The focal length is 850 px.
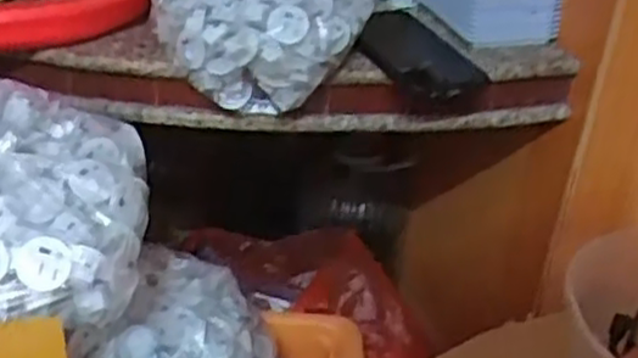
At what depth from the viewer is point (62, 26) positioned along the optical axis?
721mm

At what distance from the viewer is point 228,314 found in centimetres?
74.6

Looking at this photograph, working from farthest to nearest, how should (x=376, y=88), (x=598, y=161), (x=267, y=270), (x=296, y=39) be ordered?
1. (x=267, y=270)
2. (x=598, y=161)
3. (x=376, y=88)
4. (x=296, y=39)

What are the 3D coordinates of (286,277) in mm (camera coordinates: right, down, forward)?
(-42, 126, 1098)

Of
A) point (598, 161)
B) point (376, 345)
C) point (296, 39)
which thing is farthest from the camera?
point (376, 345)

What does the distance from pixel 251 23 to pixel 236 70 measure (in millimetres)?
39

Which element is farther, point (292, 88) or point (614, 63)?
point (614, 63)

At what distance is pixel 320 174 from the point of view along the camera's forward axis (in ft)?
3.753

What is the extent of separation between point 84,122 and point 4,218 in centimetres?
11.4

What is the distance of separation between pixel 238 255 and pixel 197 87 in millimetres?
415

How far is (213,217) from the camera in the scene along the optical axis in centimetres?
122.0

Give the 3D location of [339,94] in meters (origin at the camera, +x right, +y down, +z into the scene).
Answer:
(0.018, -0.076, 0.761)

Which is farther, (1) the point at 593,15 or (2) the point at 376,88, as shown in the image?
(1) the point at 593,15

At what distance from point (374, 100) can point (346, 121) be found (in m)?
0.032

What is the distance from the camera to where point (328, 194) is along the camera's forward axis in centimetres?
118.8

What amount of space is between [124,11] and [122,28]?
0.022 meters

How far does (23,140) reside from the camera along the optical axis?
1.909 ft

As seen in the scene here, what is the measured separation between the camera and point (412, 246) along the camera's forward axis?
1179mm

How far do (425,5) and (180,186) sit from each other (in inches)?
17.70

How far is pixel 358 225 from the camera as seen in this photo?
1.160 meters

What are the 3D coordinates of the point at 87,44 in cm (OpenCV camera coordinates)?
(-20.7, -12.0, 74.1)

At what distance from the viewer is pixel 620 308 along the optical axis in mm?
694
